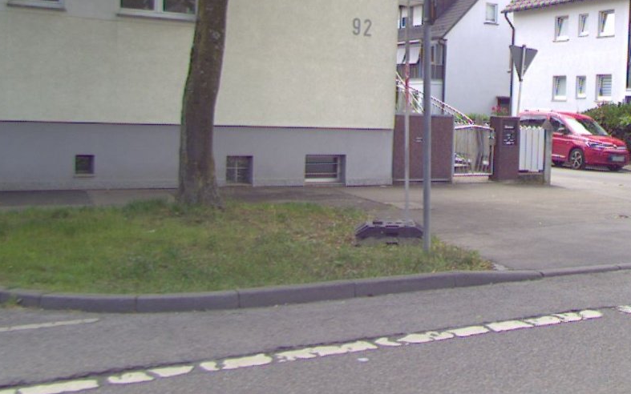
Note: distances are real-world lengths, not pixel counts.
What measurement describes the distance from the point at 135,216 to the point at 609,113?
21.0m

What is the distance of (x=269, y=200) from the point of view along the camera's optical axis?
1079cm

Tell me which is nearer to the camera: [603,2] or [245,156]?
[245,156]

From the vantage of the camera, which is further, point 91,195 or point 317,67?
point 317,67

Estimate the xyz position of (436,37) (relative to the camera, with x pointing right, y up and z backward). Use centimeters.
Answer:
(732, 927, -4682)

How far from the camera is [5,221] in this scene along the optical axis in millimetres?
9162

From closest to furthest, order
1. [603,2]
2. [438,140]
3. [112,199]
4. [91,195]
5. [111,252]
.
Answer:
[111,252] → [112,199] → [91,195] → [438,140] → [603,2]

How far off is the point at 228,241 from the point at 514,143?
9.02 metres

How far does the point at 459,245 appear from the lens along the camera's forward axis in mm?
8284

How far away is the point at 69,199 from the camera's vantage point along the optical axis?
34.2ft

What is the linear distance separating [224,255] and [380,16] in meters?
7.76

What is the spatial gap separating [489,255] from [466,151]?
11.4 m

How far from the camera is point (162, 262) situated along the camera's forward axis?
787 cm

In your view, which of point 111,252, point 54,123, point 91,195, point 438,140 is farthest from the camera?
point 438,140

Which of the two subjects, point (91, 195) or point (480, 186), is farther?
point (480, 186)

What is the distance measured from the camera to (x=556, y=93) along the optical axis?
36.0 meters

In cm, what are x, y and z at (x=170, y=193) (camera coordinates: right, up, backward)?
(-206, 7, -1222)

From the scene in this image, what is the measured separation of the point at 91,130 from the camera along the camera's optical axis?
42.9 ft

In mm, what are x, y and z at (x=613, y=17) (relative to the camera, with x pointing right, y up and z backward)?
(12807, 7410, -32009)

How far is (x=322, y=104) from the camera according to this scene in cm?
1430

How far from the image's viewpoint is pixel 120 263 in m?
7.75

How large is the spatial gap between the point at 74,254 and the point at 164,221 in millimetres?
1341

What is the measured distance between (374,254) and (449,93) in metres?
40.0
